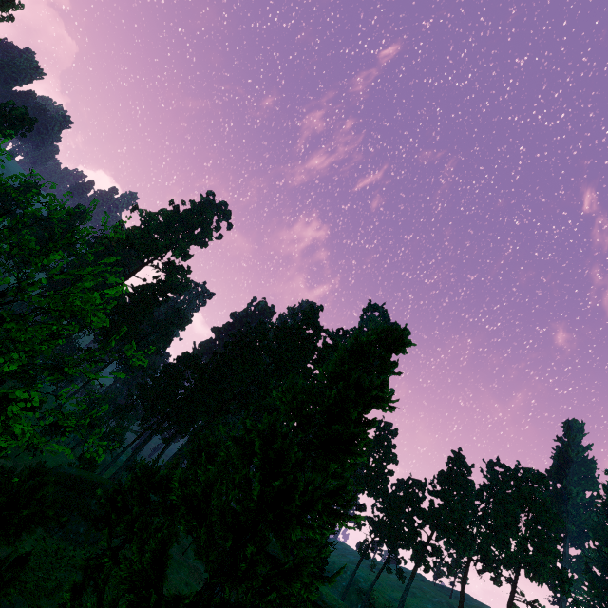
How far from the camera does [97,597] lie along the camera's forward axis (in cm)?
1050

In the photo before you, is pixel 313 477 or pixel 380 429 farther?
pixel 380 429

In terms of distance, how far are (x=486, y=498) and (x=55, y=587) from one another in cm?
6809

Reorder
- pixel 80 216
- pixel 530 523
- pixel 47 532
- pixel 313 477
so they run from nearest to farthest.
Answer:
pixel 313 477
pixel 47 532
pixel 530 523
pixel 80 216

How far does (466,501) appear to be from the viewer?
5488 cm

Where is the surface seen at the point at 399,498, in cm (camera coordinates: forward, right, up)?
(5881, 1847, -3758)

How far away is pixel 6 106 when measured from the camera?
60.9m

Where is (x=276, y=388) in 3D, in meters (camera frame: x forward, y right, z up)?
(52.53, -4.68, -14.53)

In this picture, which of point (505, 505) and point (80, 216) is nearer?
point (505, 505)

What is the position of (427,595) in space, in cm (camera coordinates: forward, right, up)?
(7131, 2886, -6830)

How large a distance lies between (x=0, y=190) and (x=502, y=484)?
258 ft

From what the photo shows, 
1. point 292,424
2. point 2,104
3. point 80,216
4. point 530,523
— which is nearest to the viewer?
point 292,424

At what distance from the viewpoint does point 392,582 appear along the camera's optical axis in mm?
72625

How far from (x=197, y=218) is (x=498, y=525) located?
83.5 meters

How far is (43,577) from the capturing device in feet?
69.8

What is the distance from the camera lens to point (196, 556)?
11.7 meters

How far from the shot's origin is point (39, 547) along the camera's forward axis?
2375 cm

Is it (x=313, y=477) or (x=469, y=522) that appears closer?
(x=313, y=477)

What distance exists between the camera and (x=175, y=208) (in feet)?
225

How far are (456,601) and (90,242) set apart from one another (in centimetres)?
12192

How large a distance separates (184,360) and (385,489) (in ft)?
150

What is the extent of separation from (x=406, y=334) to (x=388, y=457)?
53.6m

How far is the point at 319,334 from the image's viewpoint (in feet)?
190
